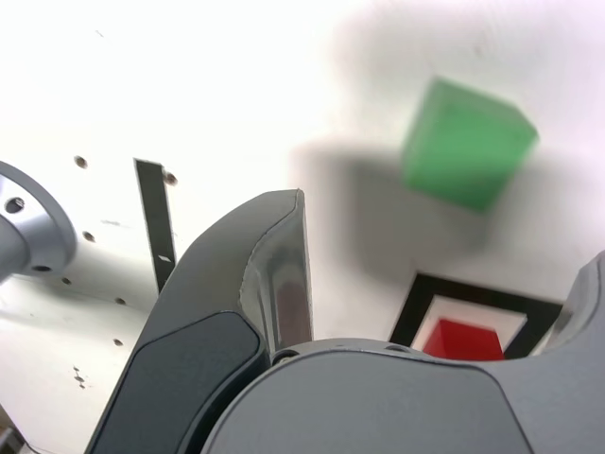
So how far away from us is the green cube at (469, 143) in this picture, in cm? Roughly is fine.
About 15 centimetres from the camera.

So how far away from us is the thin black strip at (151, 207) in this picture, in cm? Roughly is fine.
About 25 centimetres from the camera.

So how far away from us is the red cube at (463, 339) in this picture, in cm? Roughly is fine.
About 25 centimetres from the camera.

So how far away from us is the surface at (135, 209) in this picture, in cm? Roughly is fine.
About 26 centimetres from the camera.

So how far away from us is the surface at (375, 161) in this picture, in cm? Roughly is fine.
About 20 centimetres from the camera.

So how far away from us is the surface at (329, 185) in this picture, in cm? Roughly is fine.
About 22 centimetres from the camera.

